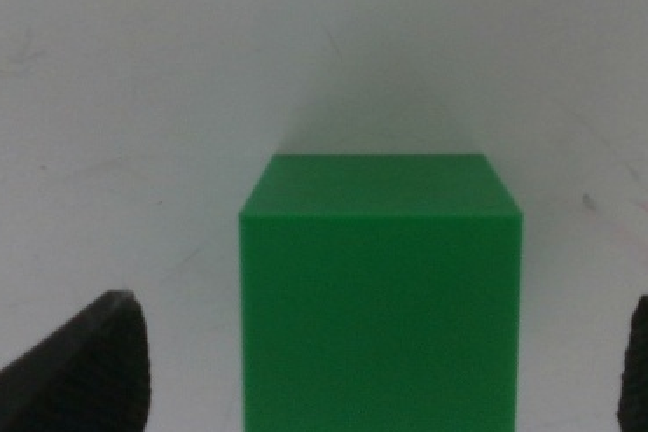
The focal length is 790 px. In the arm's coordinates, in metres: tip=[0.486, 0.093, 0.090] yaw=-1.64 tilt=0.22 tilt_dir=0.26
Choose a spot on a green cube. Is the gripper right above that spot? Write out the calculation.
Green cube: pixel (379, 298)
Going straight down, the gripper lands at: (391, 295)
Error right in the image ≈ -0.002 m
Error up in the image ≈ 0.000 m
Image right, in the arm's axes = (cos(yaw), sin(yaw)) = (cos(-1.64), sin(-1.64)) = (-0.069, -0.998)
Image up, in the arm's axes = (-sin(yaw), cos(yaw)) = (0.998, -0.069)
Move = error right × image right + error up × image up = -0.002 × (-0.069, -0.998) + 0.000 × (0.998, -0.069) = (0.000, 0.002) m
Target = tip + move = (0.486, 0.093) + (0.000, 0.002) = (0.486, 0.095) m
Length of the move = √(0.000² + 0.002²) = 0.002 m
Lined up (within 0.02 m)? 0.002 < 0.02, so yes
